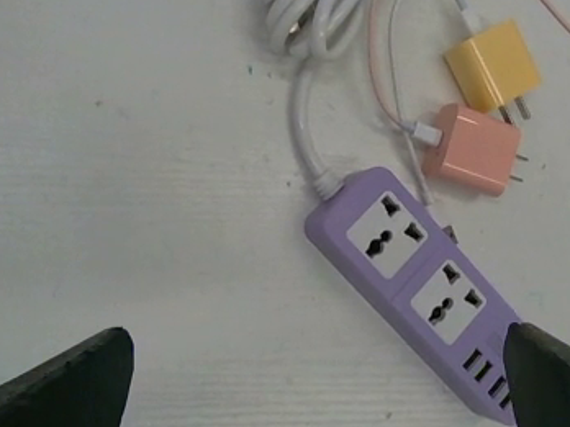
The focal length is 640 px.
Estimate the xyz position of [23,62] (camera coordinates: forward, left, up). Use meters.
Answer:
(0.316, 0.122, 0.071)

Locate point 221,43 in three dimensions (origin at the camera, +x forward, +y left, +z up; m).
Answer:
(0.338, 0.032, 0.088)

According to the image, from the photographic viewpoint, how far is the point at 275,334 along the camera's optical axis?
0.336 meters

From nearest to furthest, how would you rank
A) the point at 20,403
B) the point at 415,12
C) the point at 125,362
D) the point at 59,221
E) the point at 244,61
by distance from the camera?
the point at 20,403 < the point at 125,362 < the point at 59,221 < the point at 244,61 < the point at 415,12

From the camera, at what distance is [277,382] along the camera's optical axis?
0.334 m

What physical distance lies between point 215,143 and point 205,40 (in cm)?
5.4

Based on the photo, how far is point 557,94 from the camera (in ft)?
1.269

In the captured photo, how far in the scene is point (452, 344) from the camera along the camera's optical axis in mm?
327

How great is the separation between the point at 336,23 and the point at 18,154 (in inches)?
6.43

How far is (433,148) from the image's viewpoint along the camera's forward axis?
13.92 inches

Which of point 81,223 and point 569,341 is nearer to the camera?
point 81,223

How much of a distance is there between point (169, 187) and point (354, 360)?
5.29 inches

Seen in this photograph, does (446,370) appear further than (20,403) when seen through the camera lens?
Yes

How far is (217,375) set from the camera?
1.073 ft

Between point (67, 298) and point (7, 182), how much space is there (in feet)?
0.199

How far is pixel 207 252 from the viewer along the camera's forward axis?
1.082ft

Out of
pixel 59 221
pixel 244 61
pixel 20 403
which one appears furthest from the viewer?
pixel 244 61

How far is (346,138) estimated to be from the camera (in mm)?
351

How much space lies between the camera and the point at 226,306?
33.0 cm

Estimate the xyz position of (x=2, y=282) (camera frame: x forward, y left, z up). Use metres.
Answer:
(0.307, 0.129, -0.032)

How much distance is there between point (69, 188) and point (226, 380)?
121mm

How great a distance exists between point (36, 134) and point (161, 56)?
0.071 metres

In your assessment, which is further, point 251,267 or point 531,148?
point 531,148
